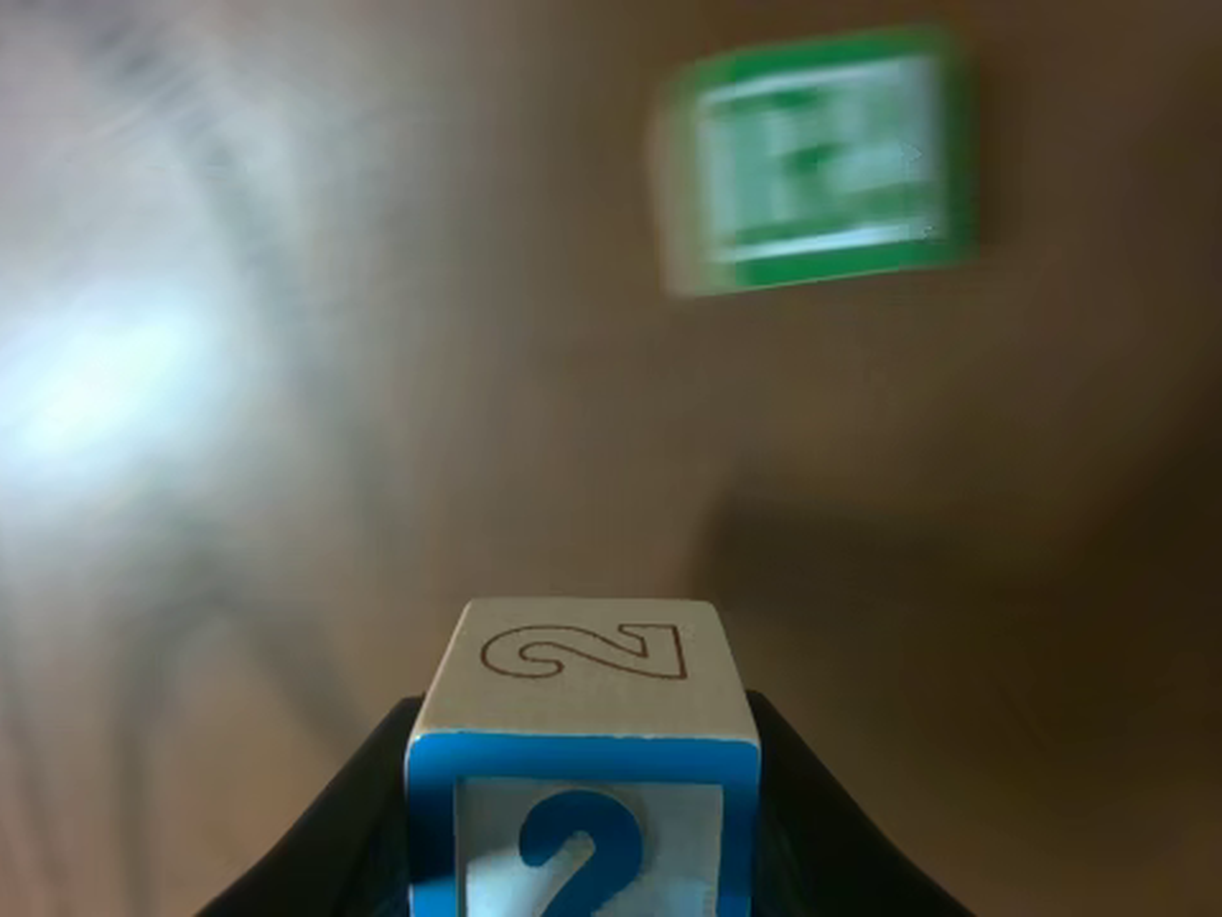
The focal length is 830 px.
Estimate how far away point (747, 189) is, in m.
0.108
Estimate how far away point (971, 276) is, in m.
0.137
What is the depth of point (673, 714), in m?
0.075
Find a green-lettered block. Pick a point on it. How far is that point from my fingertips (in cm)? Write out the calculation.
Where the fingertips would meet: at (563, 758), depth ≈ 9.5 cm
Green-lettered block: at (813, 136), depth ≈ 10.6 cm
Ahead = object depth - fingertip depth = 10.6 - 9.5 = 1.1 cm
Right of the fingertips ≈ 3.2 cm
Down from the fingertips ≈ -7.6 cm
Total distance = sqrt(ahead^2 + right^2 + down^2) = sqrt(1.1^2 + 3.2^2 + (-7.6)^2) = 8.3 cm
